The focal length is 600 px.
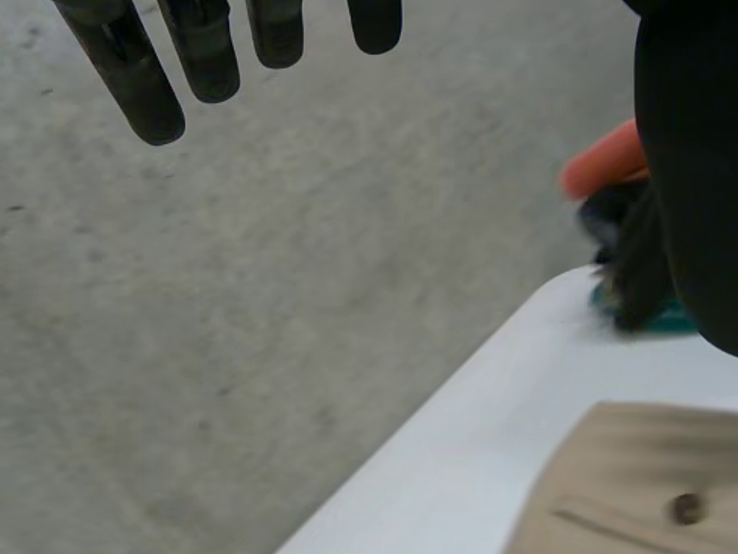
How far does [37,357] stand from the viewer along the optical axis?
0.551m

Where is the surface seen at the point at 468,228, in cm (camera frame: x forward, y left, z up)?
(85.7, -14.4, 7.0)

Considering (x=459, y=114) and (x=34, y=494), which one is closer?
(x=34, y=494)

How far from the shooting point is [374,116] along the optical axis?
2.656 feet

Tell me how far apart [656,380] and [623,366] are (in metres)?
0.052

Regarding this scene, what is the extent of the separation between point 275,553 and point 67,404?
25.8cm

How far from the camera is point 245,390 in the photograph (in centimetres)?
64.3

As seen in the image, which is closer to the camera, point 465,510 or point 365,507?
point 465,510

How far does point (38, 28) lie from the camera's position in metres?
0.609

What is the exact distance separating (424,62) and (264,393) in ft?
1.750

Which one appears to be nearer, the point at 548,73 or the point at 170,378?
the point at 170,378

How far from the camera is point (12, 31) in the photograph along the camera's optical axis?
596mm

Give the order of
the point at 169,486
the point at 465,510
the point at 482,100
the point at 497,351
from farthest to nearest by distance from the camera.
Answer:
the point at 482,100, the point at 497,351, the point at 169,486, the point at 465,510

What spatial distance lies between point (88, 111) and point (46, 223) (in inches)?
5.00

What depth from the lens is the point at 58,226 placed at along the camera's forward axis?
0.583 metres

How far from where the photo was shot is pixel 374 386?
0.726 metres

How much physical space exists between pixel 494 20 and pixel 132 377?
0.785 meters

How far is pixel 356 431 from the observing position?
0.701m

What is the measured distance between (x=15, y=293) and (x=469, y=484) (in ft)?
1.451

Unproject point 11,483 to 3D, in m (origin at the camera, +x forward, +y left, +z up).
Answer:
(0.523, 0.308, -0.178)

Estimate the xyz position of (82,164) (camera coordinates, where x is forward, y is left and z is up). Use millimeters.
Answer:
(605, 285, 112)

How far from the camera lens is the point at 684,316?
1.754ft

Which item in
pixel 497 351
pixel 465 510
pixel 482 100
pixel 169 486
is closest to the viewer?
pixel 465 510
